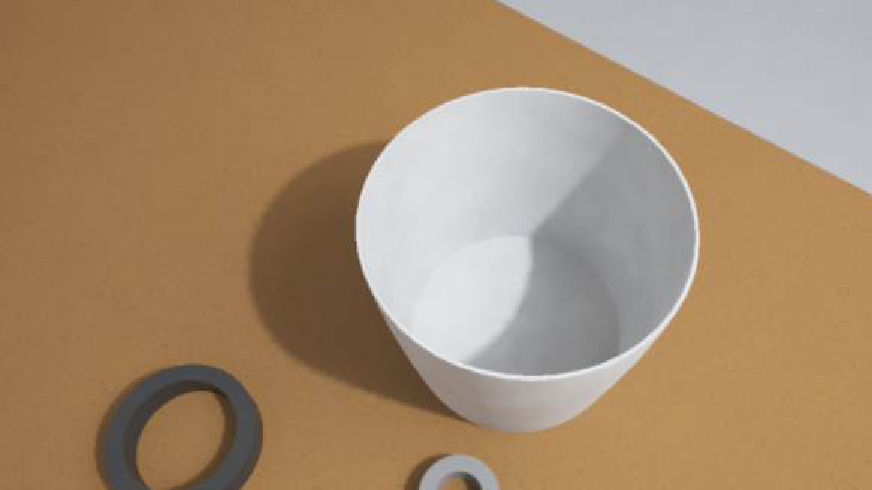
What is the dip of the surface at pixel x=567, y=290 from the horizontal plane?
~0°

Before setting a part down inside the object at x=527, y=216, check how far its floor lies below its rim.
~15.6 cm

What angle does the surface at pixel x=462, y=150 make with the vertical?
~6°

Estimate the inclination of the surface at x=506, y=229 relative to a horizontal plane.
~79°

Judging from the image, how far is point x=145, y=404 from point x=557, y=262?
~31.8 cm

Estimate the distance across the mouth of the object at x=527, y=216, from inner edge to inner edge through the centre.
~19.4 cm

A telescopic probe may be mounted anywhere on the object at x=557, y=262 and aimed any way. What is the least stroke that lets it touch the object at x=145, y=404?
~11.2 cm

